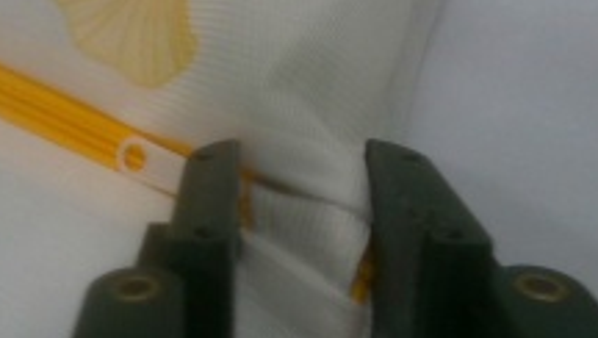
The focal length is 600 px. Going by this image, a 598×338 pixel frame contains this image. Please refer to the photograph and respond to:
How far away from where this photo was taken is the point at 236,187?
3.39 inches

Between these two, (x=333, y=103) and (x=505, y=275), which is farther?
(x=333, y=103)

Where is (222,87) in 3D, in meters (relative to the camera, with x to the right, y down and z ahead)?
(-0.014, -0.014, 0.105)

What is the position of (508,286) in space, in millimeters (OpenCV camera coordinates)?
(23, 13, 70)

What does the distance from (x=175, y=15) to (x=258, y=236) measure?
4.9 cm

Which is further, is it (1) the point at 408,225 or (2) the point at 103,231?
(2) the point at 103,231

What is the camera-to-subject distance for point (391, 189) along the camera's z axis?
0.08m

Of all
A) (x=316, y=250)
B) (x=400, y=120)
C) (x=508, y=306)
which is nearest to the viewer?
(x=508, y=306)

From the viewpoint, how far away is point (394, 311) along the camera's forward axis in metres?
0.08

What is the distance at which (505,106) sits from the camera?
0.434 feet

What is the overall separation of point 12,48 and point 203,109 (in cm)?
5.4

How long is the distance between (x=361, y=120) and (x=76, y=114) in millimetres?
59

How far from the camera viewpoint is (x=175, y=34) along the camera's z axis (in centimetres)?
11.5

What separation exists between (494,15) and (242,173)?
0.248 feet

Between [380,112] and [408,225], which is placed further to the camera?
[380,112]

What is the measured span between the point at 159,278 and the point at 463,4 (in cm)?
9.7

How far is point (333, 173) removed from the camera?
94 millimetres

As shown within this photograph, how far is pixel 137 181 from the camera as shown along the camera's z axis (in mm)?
115

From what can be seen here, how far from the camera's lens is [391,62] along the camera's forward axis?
0.11 m

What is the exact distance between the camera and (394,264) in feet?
0.27

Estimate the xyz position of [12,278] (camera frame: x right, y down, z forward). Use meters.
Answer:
(-0.052, 0.020, 0.105)

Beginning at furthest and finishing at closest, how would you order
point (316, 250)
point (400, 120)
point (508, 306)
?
point (400, 120) → point (316, 250) → point (508, 306)
